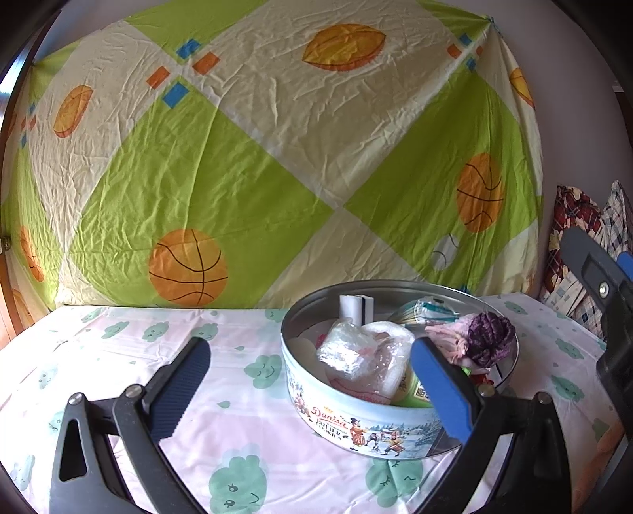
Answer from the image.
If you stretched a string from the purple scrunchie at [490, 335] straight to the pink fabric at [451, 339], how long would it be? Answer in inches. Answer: Roughly 1.8 in.
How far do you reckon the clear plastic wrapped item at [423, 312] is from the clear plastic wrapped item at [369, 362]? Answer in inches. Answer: I get 4.1 in.
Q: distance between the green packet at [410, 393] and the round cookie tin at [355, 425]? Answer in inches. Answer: My estimate is 2.4 in.
